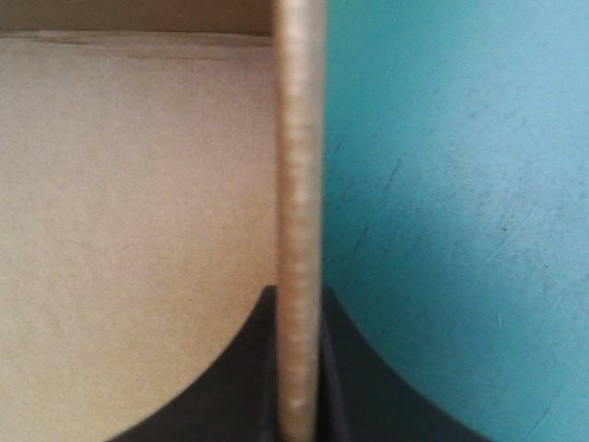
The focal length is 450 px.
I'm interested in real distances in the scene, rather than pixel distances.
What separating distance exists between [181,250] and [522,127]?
238 millimetres

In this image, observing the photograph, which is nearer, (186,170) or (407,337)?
(186,170)

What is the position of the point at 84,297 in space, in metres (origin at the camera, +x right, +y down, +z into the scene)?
(-0.077, 0.036, 0.168)

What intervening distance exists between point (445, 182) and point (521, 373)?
0.406 ft

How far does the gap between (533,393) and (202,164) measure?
0.241 metres

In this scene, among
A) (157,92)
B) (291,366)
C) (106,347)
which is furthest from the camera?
(106,347)

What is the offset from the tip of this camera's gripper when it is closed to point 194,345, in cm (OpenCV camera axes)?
(-3.7, 2.0, 4.2)

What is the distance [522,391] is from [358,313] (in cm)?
10.6

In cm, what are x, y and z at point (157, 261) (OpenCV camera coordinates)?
(-4.7, 2.2, 16.0)

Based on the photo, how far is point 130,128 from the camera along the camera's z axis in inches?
6.01

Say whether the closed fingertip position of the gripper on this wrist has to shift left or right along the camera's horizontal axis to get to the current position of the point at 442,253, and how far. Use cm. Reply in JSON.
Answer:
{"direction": "right", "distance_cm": 9.7}

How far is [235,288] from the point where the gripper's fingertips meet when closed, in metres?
0.041

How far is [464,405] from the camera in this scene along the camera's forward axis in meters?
0.281

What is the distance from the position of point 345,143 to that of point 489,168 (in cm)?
10.0

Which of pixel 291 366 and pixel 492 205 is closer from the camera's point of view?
pixel 291 366

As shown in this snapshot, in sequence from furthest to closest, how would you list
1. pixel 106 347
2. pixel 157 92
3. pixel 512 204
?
1. pixel 512 204
2. pixel 106 347
3. pixel 157 92

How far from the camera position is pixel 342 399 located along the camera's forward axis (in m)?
0.071

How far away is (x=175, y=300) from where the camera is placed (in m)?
0.161

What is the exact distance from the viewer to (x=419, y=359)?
0.296 metres

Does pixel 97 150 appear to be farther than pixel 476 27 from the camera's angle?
No

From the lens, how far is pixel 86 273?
166mm

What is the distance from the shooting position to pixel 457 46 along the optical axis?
317mm

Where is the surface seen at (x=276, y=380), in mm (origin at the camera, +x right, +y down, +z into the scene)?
(-3, 31, 77)

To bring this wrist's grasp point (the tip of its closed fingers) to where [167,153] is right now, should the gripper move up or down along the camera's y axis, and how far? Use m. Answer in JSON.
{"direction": "up", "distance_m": 0.048}

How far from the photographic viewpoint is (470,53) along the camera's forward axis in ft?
1.028

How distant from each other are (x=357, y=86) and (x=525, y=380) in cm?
22.4

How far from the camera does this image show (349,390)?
0.073 m
